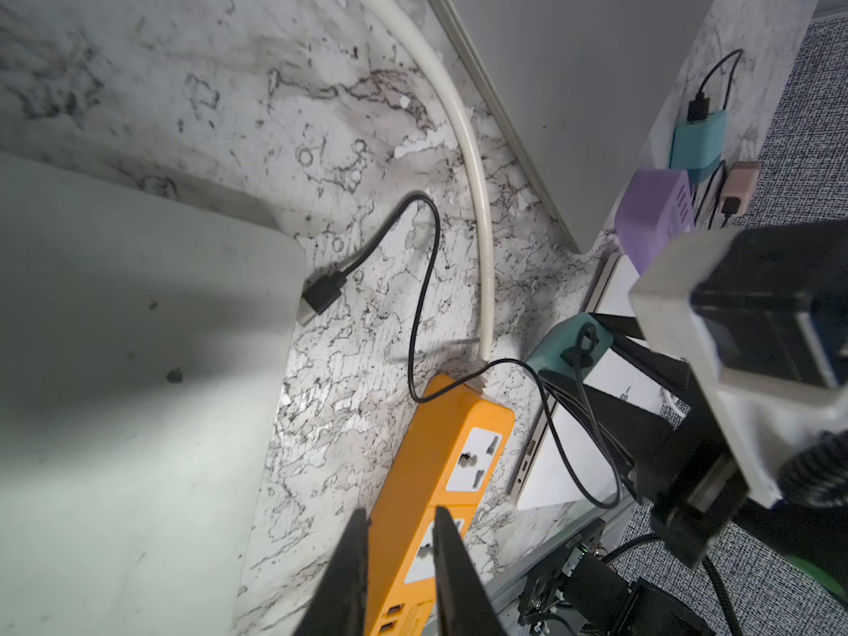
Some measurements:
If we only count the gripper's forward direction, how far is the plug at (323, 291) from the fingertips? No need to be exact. 6 cm
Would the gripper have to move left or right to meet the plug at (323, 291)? left
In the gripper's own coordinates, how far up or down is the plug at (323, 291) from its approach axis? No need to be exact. 4 cm up
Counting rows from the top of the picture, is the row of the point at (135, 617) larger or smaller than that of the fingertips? larger
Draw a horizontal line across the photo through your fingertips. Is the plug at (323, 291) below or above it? above
